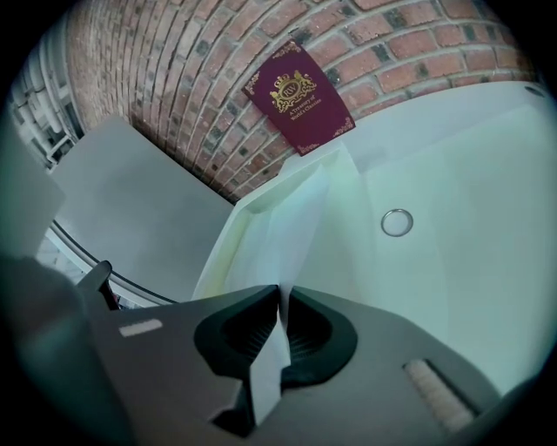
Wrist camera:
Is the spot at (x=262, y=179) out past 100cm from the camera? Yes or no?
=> no
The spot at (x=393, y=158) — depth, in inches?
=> 5.4
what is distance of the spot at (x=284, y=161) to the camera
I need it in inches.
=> 16.3
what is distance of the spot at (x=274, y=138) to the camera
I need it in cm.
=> 34.8
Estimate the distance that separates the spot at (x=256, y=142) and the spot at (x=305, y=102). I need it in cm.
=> 20.9
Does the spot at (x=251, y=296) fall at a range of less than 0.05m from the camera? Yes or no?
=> no
